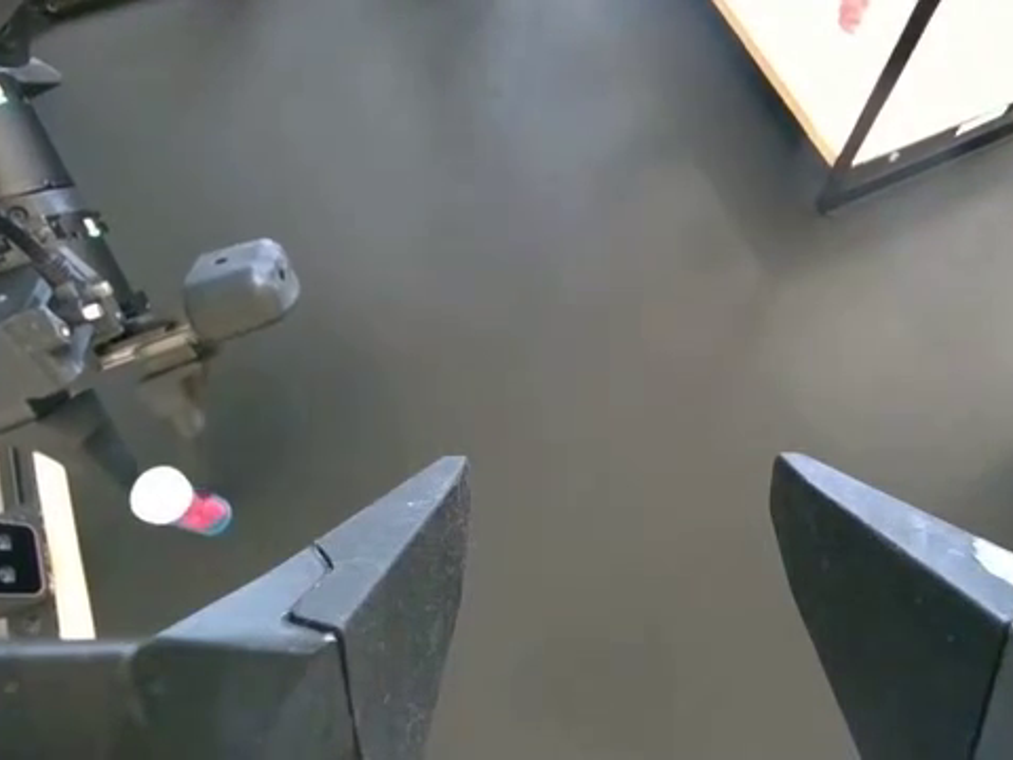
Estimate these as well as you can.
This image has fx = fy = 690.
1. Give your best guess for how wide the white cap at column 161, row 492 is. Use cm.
about 2.8cm
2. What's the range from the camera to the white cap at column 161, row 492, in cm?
about 33.1cm
